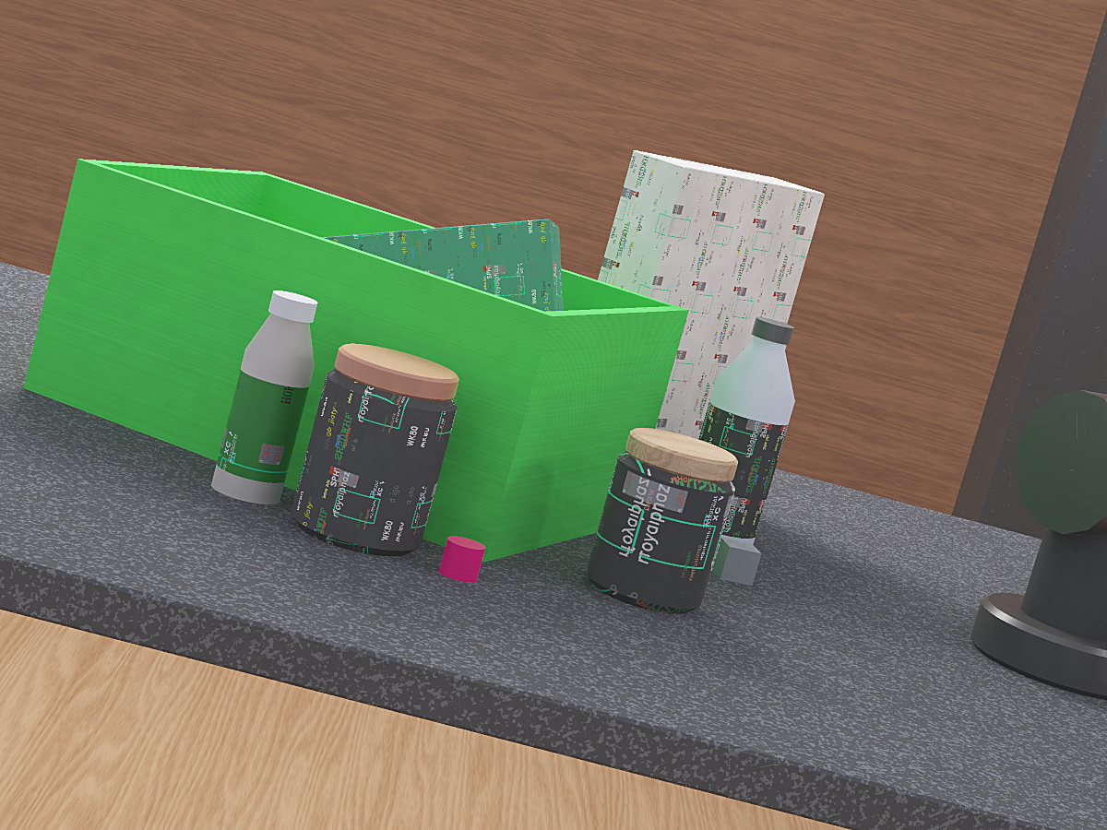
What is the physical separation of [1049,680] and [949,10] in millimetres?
2989

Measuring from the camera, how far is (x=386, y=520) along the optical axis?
61.21 inches

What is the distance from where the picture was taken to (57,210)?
4.839 m

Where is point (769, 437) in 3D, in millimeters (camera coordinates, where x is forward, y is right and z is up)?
(1837, 162, -17)

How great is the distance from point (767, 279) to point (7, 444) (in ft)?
2.205

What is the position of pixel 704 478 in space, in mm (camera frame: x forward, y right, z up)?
(1603, 98, -41)

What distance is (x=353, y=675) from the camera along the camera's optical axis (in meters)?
1.355

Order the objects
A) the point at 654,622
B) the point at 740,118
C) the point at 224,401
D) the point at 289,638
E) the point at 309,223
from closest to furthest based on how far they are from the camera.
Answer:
the point at 289,638 → the point at 654,622 → the point at 224,401 → the point at 309,223 → the point at 740,118

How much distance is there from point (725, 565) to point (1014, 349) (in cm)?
136.6

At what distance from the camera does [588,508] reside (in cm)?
177.3

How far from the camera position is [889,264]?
15.108 feet

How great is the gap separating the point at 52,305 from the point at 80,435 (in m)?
0.128

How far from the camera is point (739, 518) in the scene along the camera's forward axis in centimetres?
184.5

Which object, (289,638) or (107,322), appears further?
(107,322)

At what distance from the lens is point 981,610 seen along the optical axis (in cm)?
176.9

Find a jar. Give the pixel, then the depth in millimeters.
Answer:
(662, 521), 1602 millimeters

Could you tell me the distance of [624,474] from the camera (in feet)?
5.302

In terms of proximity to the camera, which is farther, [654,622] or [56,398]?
[56,398]
